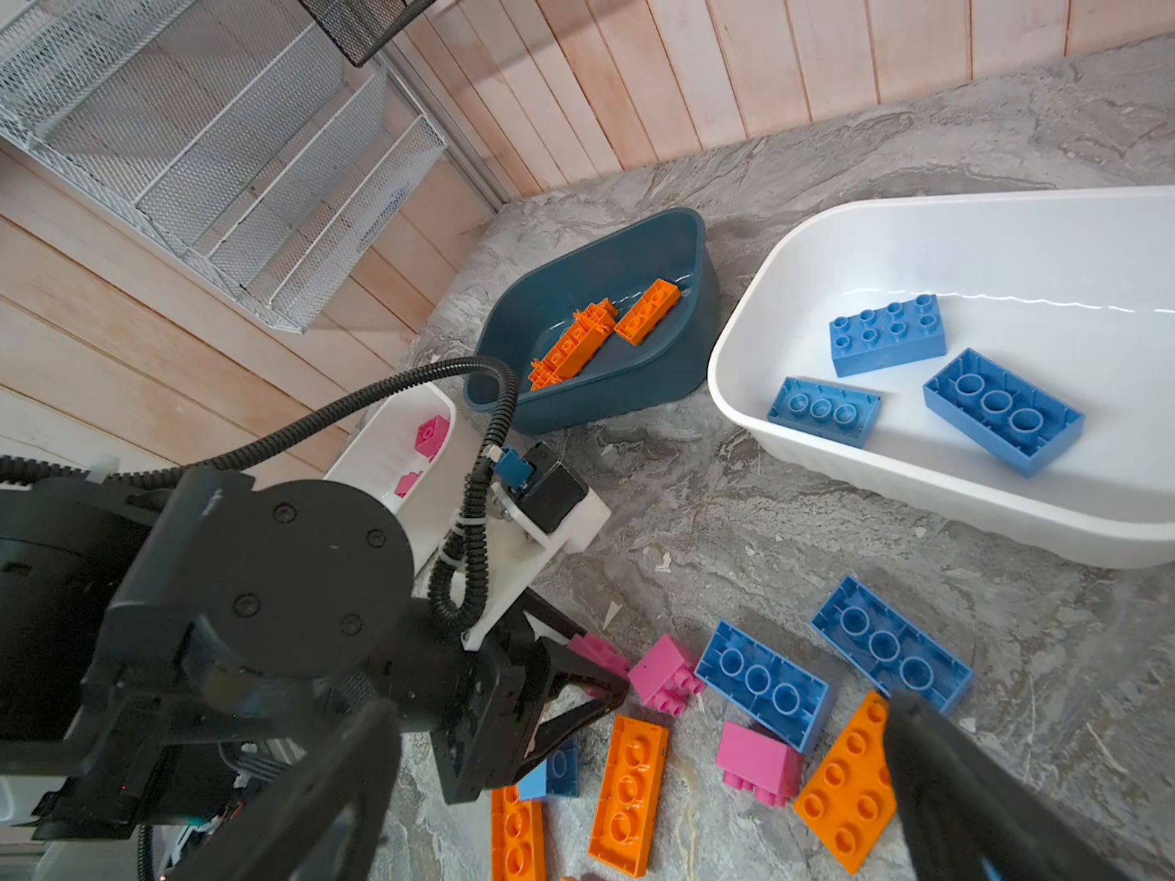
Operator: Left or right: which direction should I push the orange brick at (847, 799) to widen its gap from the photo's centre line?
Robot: Right
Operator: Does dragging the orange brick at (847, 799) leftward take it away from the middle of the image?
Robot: No
